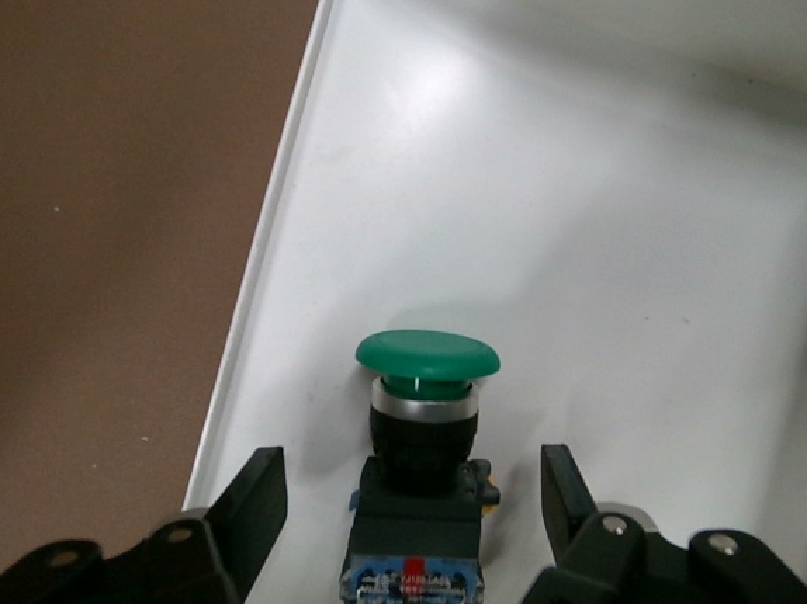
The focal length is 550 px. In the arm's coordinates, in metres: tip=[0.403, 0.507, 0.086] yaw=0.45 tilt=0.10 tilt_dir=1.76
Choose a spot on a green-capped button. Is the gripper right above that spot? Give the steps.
Green-capped button: pixel (422, 364)
Going straight down, the gripper lands at: (413, 467)
Gap right in the picture: about 0.004 m
Gap up in the picture: about 0.037 m
Picture right, in the arm's axes = (cos(yaw), sin(yaw)) = (cos(0.45), sin(0.45)) = (0.900, 0.435)
Picture up, in the arm's axes = (-sin(yaw), cos(yaw)) = (-0.435, 0.900)
Move = gap right * picture right + gap up * picture up = 0.004 * (0.900, 0.435) + 0.037 * (-0.435, 0.900) = (-0.012, 0.035) m
Target = tip + move = (0.403, 0.507) + (-0.012, 0.035) = (0.391, 0.542) m
Distance to move = sqrt((-0.012)^2 + 0.035^2) = 0.037 m
Lined up (within 0.02 m)? 0.037 >= 0.02, so no
